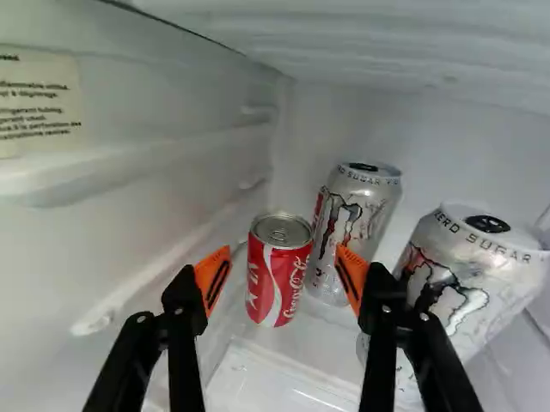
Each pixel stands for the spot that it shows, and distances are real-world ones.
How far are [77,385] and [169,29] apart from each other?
21.4cm

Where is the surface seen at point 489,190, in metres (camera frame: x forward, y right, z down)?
(0.248, 0.255, -0.031)

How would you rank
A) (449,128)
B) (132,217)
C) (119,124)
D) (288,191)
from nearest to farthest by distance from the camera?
(119,124)
(132,217)
(449,128)
(288,191)

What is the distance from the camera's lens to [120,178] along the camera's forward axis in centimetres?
11.0

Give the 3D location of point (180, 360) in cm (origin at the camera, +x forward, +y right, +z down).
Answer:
(9.2, -4.7, 6.6)

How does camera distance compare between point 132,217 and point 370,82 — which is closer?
point 132,217

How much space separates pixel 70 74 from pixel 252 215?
0.745ft

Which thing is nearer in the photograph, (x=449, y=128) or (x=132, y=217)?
(x=132, y=217)

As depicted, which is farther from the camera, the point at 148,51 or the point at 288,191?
the point at 288,191

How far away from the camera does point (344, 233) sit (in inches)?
7.81

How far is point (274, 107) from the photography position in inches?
10.69

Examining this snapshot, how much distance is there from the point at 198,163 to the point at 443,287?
18.1 centimetres

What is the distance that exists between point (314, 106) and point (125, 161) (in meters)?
0.236

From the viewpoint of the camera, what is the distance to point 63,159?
8.5cm

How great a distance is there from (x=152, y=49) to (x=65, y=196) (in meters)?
0.088

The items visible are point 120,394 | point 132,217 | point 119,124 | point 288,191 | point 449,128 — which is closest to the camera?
point 120,394

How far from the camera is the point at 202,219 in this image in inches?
7.47

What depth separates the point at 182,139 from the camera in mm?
144

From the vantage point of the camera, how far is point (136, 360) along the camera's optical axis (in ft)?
0.312

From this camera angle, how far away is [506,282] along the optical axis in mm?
90

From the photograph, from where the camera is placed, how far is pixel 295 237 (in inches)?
6.51

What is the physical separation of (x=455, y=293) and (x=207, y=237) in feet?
0.633

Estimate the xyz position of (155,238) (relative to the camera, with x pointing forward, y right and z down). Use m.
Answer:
(0.144, -0.091, 0.016)
